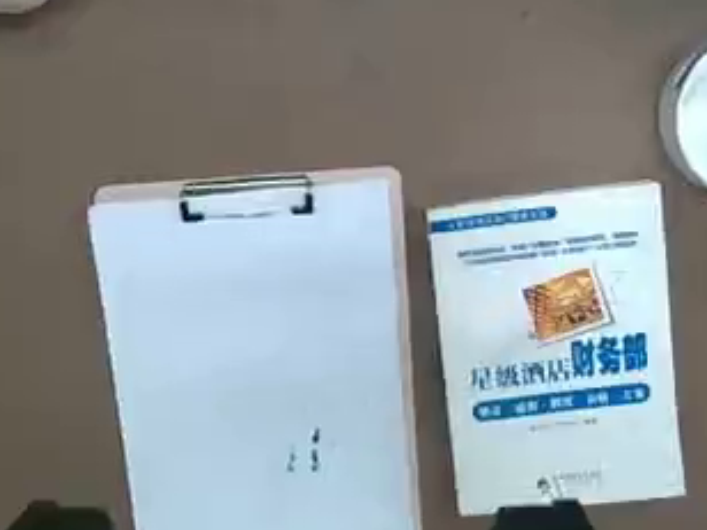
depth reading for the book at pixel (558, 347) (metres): 0.654
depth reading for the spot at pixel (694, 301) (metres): 0.662
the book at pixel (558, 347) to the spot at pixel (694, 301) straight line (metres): 0.109
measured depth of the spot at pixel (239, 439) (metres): 0.676
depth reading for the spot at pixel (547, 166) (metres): 0.642
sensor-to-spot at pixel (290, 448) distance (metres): 0.677
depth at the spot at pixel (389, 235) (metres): 0.643
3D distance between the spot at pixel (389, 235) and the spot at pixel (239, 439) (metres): 0.192
